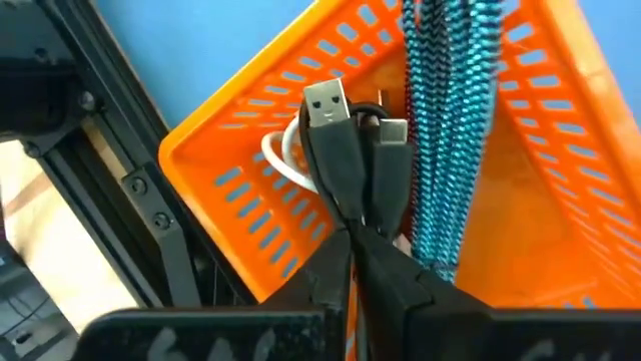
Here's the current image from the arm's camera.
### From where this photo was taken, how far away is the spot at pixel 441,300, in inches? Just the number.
2.4

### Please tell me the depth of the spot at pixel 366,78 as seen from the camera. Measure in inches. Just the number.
5.4

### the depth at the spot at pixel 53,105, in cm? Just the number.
14.9

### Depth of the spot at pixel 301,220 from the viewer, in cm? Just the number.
15.0

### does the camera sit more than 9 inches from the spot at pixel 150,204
No

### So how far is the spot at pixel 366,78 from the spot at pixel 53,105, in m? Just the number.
0.144

